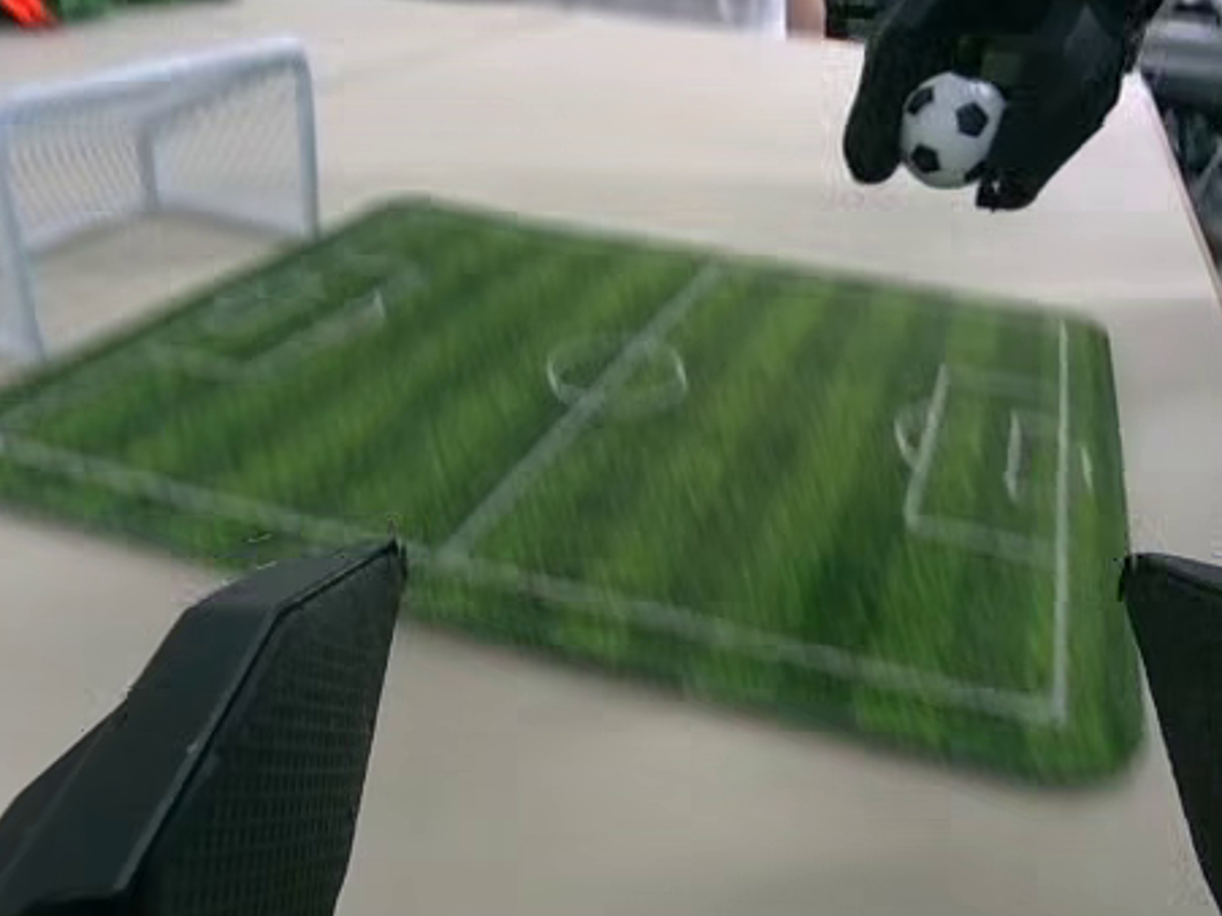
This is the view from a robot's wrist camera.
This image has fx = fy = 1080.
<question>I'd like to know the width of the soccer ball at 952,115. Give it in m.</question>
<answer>0.022 meters</answer>
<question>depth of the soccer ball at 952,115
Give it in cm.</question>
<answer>25.0 centimeters</answer>
